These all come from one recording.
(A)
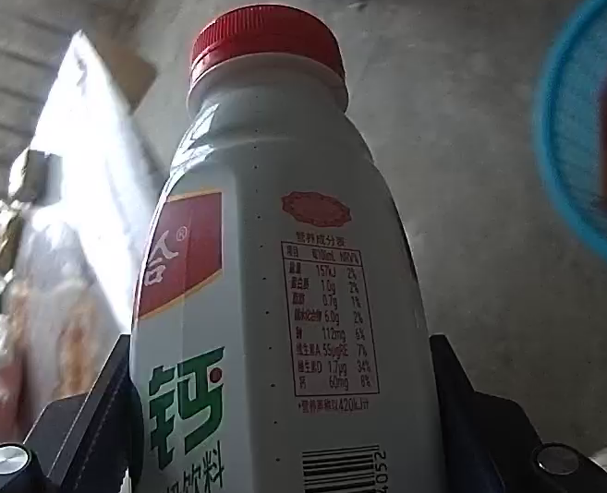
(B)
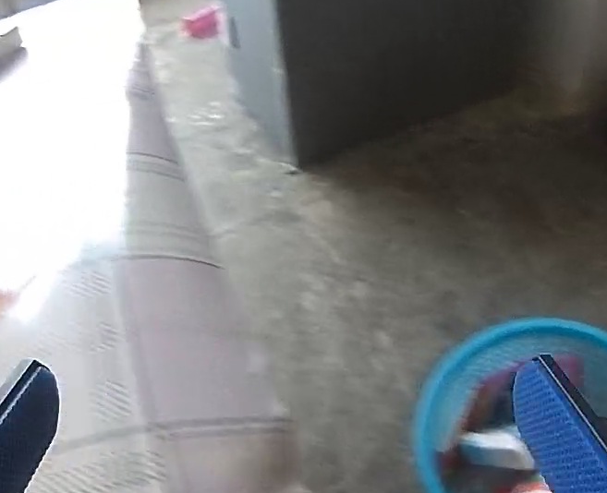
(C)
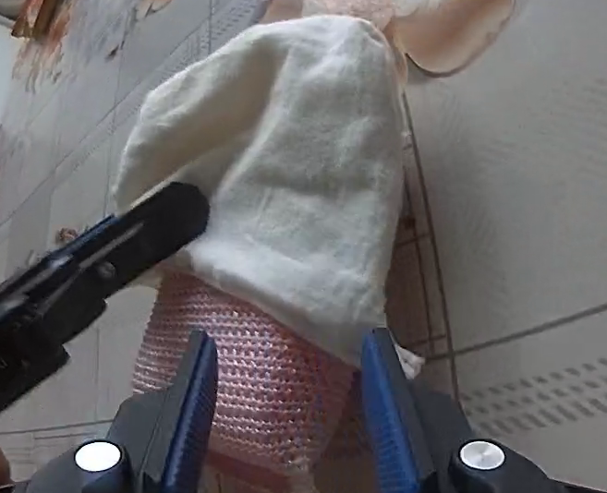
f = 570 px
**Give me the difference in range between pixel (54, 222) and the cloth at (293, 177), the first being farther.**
about 238 mm

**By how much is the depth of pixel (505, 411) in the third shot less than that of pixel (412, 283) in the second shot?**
727 mm

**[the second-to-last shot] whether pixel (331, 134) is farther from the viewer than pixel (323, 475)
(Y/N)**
Y

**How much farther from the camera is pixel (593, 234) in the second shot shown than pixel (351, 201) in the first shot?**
785 mm

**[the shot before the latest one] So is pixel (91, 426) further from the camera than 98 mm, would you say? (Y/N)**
Y

